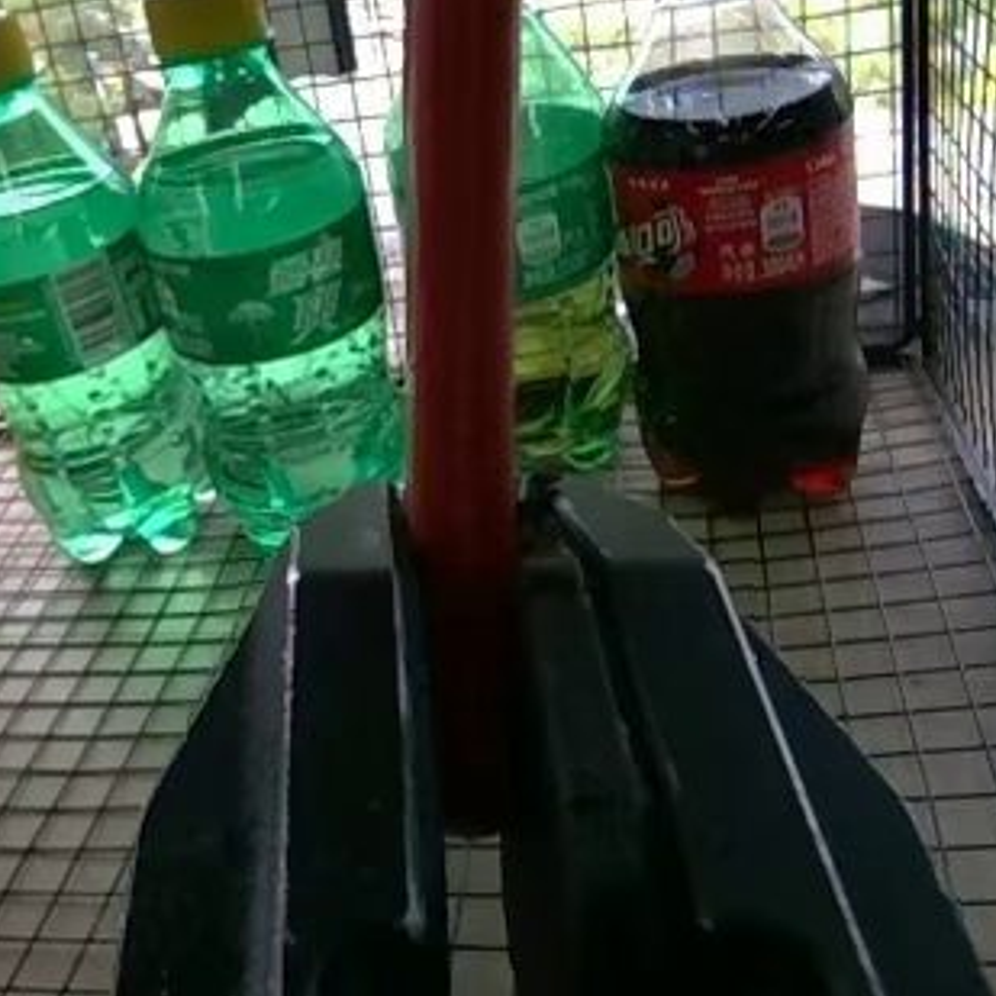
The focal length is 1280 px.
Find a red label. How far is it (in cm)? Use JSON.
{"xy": [768, 224], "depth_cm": 30.1}
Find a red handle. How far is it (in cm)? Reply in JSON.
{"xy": [446, 40], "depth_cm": 7.4}
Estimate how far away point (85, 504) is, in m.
0.378
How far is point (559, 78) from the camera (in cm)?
32.9
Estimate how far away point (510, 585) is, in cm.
7.9
